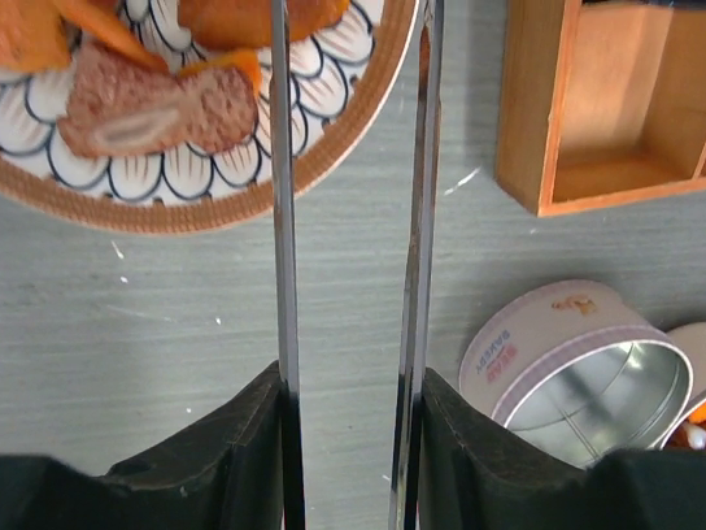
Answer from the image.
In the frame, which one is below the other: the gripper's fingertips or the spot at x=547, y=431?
The spot at x=547, y=431.
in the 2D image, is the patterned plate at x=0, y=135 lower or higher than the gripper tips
Higher.
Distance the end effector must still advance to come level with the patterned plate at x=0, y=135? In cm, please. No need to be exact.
10 cm.
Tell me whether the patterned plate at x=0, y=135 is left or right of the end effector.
Left.
